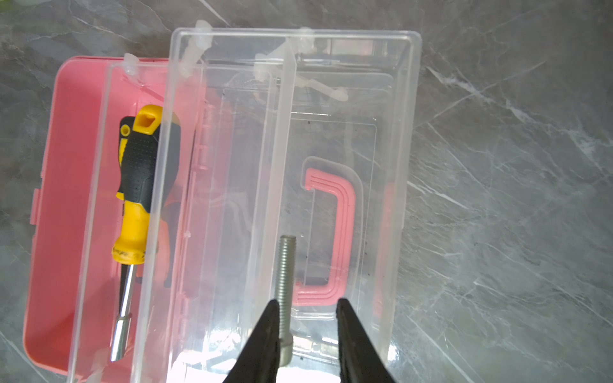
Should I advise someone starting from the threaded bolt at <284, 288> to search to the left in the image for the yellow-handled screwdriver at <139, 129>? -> yes
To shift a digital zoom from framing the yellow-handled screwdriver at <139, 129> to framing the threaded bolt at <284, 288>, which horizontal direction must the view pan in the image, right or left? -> right
